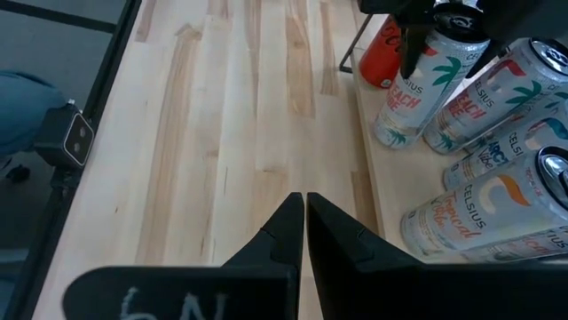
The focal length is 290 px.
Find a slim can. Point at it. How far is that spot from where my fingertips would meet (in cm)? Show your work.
Where the fingertips would meet: pixel (310, 207), depth ≈ 10.9 cm
Slim can: pixel (508, 205), depth ≈ 20.6 cm
Ahead = object depth - fingertip depth = 20.6 - 10.9 = 9.7 cm
Right of the fingertips ≈ 15.2 cm
Down from the fingertips ≈ 1.6 cm
Total distance = √(ahead² + right² + down²) = √(9.7² + 15.2² + 1.6²) = 18.1 cm
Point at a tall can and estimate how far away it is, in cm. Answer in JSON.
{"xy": [456, 41], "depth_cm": 23.1}
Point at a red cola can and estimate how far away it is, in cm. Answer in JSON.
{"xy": [379, 63], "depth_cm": 38.3}
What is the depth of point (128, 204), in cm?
30.3
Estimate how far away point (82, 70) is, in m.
1.311
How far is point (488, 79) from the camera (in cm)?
30.4
